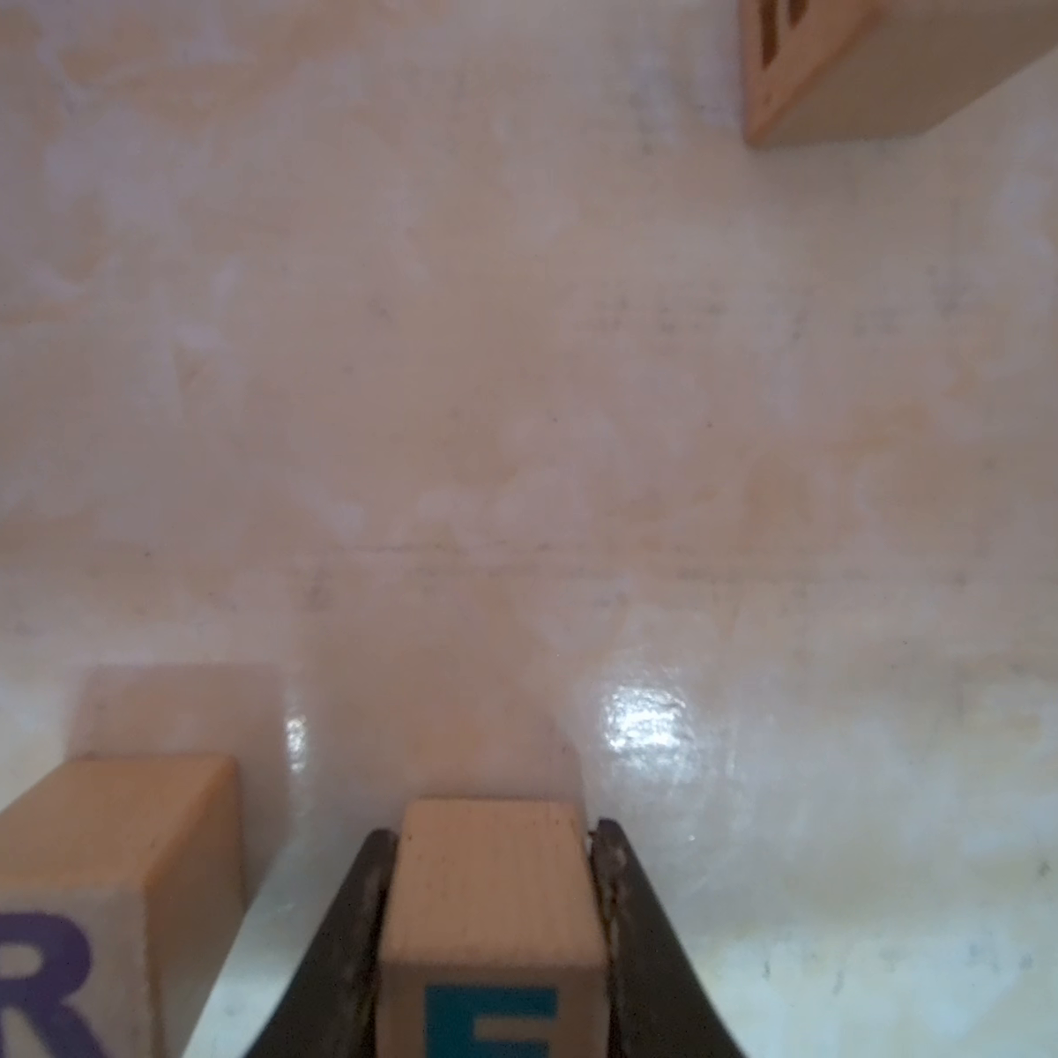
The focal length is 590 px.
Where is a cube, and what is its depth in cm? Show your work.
Position in the image: (491, 960)
Endpoints: (383, 928), (602, 928)
Size in pixels = 602 - 383 = 219 px
True size ≈ 2.7 cm
Depth = focal length * true size / size in pixels = 590 * 2.7 / 219 = 7.3 cm
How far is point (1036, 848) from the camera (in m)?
0.107
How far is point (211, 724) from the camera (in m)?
0.100
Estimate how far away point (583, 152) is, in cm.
9.1
